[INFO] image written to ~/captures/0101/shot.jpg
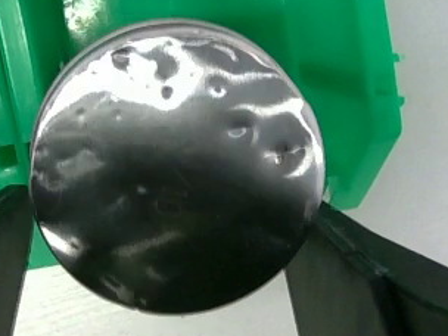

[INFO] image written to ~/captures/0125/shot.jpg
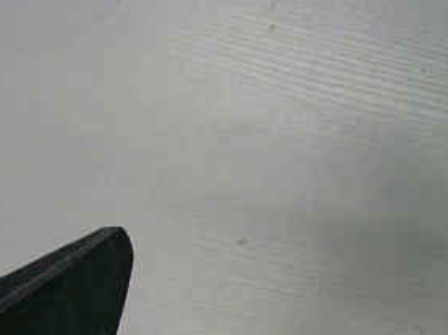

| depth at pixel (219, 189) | 14.2 inches |
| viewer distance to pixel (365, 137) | 13.2 inches |
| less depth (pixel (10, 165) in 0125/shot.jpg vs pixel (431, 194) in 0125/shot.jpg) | pixel (431, 194) in 0125/shot.jpg |
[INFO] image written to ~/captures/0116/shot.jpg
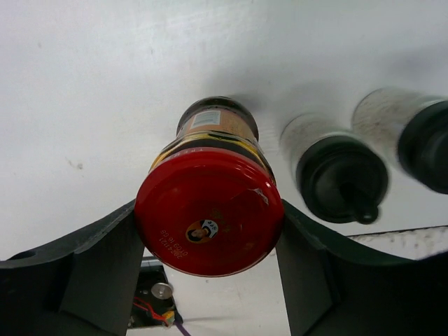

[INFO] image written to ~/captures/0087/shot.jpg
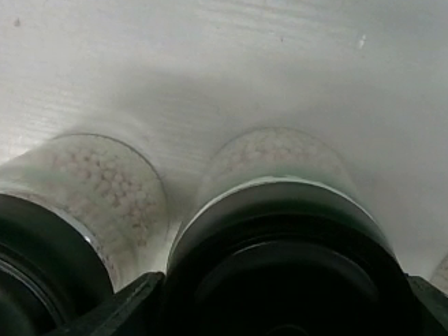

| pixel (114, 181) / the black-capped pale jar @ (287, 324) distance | 3.8 inches |
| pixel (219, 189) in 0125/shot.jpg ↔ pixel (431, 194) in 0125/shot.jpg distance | 4.7 inches |
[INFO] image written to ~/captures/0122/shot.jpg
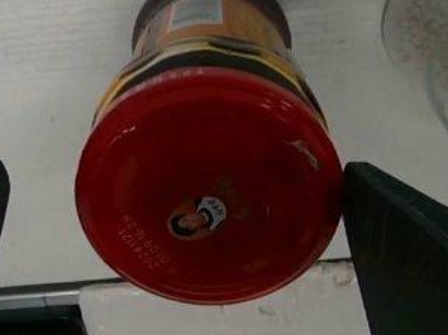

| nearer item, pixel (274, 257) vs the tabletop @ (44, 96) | pixel (274, 257) |
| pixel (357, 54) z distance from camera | 10.4 inches |
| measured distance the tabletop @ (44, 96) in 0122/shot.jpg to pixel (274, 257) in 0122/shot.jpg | 6.6 inches |
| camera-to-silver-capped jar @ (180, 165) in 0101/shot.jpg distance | 4.3 inches |
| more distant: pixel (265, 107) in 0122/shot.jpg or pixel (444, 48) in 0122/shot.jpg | pixel (444, 48) in 0122/shot.jpg |
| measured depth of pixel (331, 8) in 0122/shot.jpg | 10.0 inches |
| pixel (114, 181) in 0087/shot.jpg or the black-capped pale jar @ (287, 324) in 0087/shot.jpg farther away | pixel (114, 181) in 0087/shot.jpg |
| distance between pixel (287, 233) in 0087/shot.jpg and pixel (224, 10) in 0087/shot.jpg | 4.7 inches |
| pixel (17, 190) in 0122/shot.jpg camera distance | 11.7 inches |
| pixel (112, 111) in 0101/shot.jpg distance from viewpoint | 4.1 inches |
